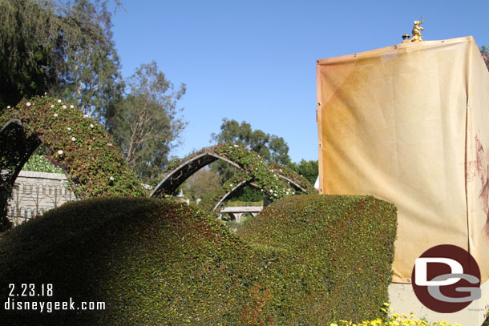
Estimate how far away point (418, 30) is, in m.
4.730
